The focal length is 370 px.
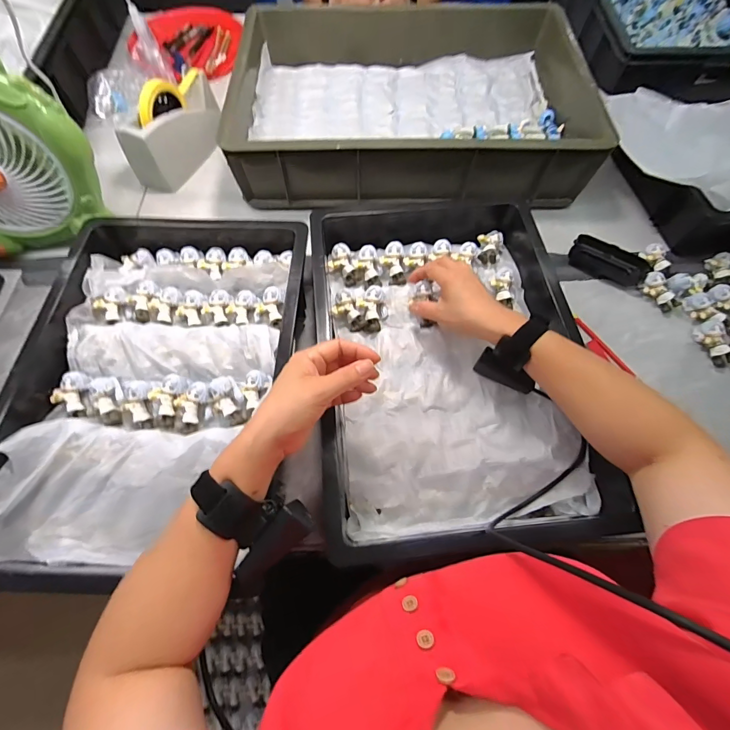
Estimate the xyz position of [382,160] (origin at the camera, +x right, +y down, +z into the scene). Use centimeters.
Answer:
(2.7, -32.4, 58.8)

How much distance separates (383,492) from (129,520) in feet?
0.876

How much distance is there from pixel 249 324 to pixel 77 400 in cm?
22.0

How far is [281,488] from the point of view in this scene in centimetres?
44.3

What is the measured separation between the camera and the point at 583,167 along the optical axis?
57.9 cm

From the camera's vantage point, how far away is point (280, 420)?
0.289 meters

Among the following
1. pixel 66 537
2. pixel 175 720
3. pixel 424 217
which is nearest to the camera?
pixel 175 720

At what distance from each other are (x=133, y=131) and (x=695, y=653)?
2.697ft

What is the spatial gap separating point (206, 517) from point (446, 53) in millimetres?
952

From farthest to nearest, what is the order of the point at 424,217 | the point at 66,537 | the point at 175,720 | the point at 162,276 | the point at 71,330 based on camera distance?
the point at 424,217 > the point at 162,276 > the point at 71,330 > the point at 66,537 > the point at 175,720

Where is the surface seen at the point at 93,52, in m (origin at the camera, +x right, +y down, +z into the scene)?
(-0.567, -0.654, 0.775)

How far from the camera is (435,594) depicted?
276mm

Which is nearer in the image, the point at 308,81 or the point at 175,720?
the point at 175,720

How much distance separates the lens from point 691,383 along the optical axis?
0.501 meters

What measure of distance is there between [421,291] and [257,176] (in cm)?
32.9

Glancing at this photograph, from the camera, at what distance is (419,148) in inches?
22.05

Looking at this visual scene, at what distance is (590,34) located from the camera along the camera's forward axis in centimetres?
72.8

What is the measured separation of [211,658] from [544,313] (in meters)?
1.078

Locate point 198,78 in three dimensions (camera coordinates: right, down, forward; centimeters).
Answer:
(-29.5, -50.6, 65.5)

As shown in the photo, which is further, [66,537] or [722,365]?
[722,365]

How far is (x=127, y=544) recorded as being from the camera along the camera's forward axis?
1.255ft

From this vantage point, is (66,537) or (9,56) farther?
(9,56)

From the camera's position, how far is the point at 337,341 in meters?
0.344
